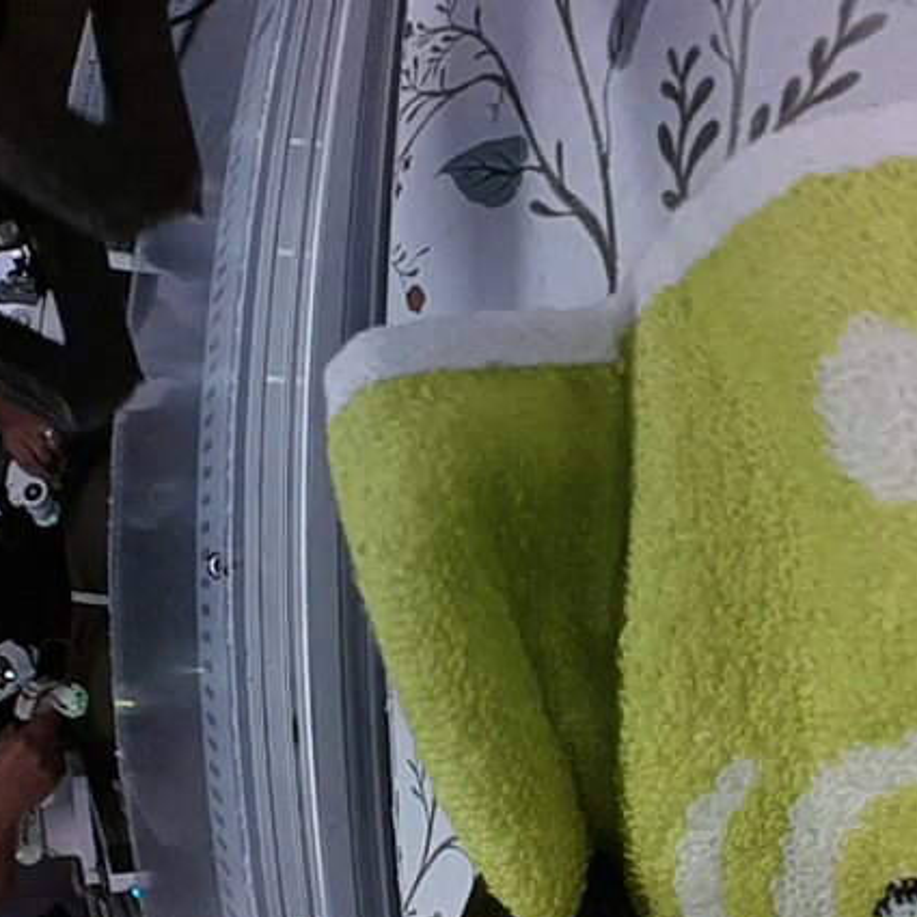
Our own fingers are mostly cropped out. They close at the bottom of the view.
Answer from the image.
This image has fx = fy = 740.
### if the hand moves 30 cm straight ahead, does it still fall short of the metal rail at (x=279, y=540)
no

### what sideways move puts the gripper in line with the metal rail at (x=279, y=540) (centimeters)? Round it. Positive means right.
-8

